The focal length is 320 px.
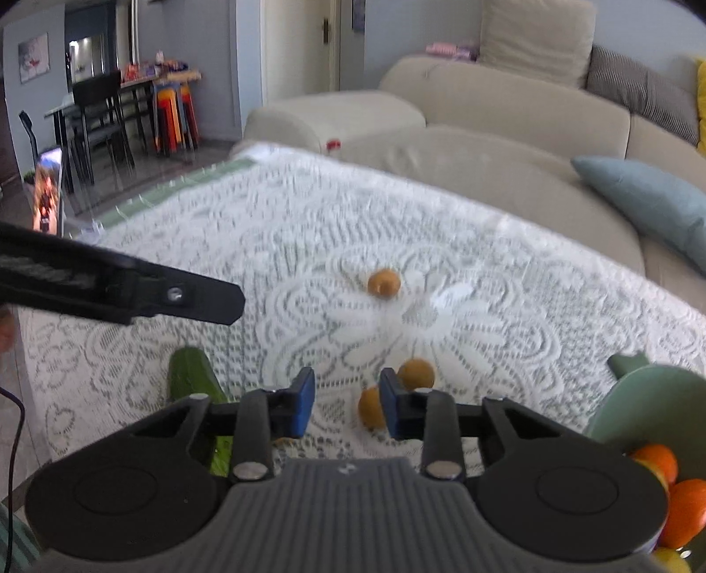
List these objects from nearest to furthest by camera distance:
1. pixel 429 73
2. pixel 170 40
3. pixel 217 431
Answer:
pixel 217 431, pixel 429 73, pixel 170 40

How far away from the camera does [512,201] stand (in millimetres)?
491

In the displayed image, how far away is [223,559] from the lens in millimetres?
33

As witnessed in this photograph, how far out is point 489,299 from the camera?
29.2 centimetres

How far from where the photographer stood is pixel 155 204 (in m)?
0.463

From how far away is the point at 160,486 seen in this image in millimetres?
46

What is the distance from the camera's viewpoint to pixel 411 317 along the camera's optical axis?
27.1cm

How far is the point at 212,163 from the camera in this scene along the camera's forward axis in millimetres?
2011

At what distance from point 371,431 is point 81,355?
258 millimetres

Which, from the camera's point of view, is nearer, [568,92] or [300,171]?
[300,171]

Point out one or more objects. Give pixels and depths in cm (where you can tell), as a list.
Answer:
- green cucumber (193,379): 17.8 cm
- green bowl (653,405)

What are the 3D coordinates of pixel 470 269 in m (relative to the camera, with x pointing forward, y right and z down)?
(0.329, 0.128, -0.028)

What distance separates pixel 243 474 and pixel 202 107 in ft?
9.452

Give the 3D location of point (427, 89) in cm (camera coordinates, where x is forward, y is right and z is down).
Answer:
(105.9, 30.5, -79.2)

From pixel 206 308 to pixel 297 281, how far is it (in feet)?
0.594

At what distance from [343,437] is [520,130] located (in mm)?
1144

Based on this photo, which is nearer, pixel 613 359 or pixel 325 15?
pixel 613 359

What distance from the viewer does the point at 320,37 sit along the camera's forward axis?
2.219 m
